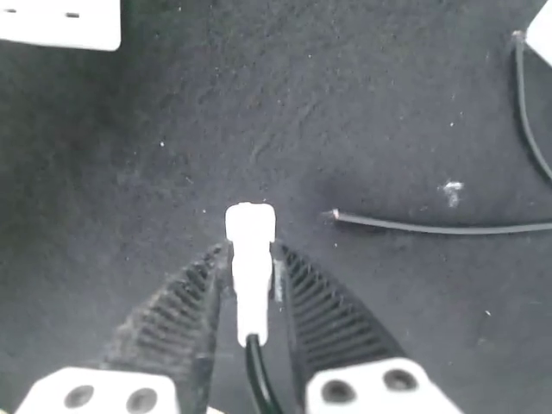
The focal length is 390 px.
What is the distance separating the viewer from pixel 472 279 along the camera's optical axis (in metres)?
0.184

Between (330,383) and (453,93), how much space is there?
5.32 inches

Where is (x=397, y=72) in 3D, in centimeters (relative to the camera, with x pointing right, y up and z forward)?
(5.1, 5.2, 16.0)

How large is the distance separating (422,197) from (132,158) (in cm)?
12.5

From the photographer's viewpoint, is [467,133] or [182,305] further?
[467,133]

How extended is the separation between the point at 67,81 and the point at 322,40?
100 millimetres

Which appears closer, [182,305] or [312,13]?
[182,305]

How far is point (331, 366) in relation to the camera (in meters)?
0.081

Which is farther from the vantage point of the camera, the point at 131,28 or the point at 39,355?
the point at 39,355

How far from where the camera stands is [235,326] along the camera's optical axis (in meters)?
0.183

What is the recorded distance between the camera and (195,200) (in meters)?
0.166

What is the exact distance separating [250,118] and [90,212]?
78mm

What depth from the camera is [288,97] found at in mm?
159

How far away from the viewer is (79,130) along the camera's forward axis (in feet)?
0.514

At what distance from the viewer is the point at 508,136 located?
170mm

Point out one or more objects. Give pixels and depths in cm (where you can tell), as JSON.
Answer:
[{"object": "held plug", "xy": [251, 250]}, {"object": "thin wire", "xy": [414, 226]}, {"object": "outlet socket", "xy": [60, 21], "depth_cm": 14.1}]

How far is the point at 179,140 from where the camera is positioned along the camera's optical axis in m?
0.160

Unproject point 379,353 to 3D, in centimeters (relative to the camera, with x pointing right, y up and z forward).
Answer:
(2.4, -3.3, 8.5)
